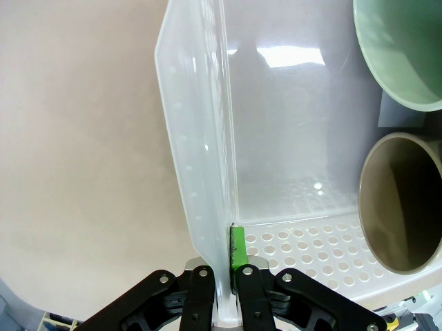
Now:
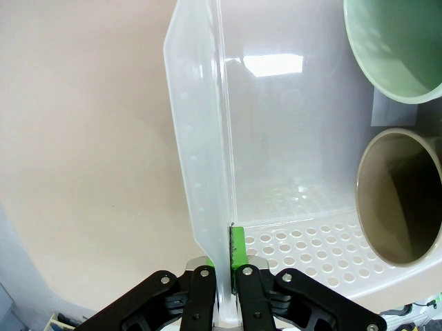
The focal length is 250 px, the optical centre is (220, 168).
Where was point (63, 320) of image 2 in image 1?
[55, 318]
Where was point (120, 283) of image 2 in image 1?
[65, 293]
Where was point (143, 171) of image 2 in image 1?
[51, 194]
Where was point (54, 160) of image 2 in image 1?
out of view
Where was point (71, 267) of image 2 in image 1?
[24, 278]
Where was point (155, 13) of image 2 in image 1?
[31, 40]
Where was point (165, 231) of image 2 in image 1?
[84, 249]
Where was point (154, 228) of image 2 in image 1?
[74, 246]
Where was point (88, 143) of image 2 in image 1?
[5, 169]
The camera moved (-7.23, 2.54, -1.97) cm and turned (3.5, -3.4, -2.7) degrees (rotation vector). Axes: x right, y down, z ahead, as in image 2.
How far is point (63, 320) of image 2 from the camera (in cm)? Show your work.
In image 1: (55, 318)
Lens distortion: too large to triangulate
Depth ≈ 219.5 cm
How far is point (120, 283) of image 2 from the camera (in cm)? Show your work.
In image 1: (65, 293)
Lens distortion: too large to triangulate
Depth ≈ 28.6 cm
